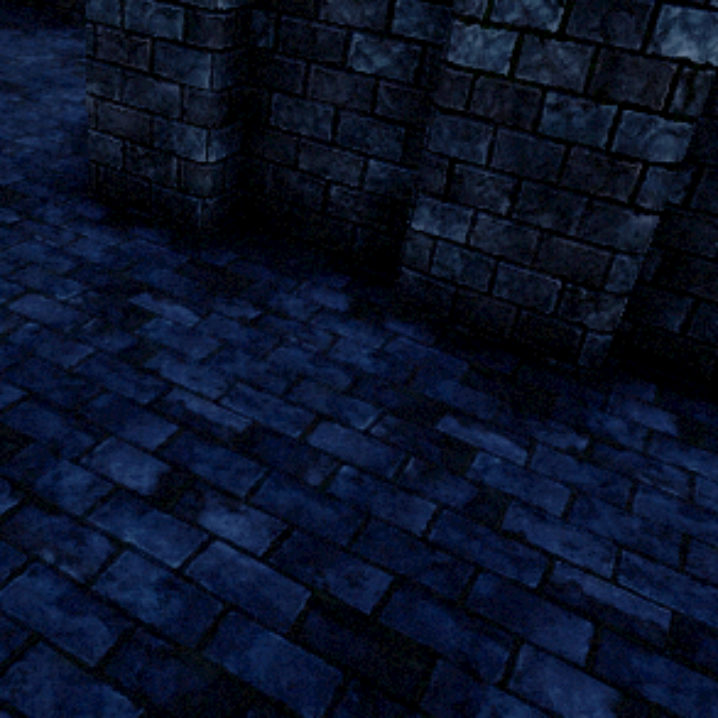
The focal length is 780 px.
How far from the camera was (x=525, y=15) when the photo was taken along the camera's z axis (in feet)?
9.83

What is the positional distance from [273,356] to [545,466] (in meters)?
1.17

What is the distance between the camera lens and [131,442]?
2.73 metres

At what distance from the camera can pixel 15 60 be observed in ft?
21.0

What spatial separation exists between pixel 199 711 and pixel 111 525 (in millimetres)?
675

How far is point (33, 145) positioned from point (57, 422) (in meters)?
2.86

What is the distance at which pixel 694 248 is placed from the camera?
11.3 feet

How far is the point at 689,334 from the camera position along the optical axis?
361cm

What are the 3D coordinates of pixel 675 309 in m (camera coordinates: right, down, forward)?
(1.36, -0.23, 3.58)

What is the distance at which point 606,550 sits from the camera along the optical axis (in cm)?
271

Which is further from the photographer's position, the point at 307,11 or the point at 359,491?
the point at 307,11

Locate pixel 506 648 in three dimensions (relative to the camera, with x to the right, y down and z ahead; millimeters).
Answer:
(399, 809, 2312)

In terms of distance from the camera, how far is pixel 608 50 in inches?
116

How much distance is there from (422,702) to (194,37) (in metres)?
2.99

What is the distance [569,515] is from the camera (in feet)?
9.25

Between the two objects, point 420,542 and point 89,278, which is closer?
point 420,542

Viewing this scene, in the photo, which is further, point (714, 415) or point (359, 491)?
point (714, 415)

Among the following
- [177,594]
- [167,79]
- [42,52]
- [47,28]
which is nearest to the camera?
[177,594]

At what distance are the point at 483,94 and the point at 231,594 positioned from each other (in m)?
2.16

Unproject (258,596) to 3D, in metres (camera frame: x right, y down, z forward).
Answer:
(-0.30, 0.68, 2.29)

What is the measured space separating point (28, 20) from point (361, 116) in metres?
5.66

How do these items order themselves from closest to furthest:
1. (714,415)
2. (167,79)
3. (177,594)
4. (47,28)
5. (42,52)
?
(177,594)
(714,415)
(167,79)
(42,52)
(47,28)

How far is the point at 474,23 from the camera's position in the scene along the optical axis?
3.08 m
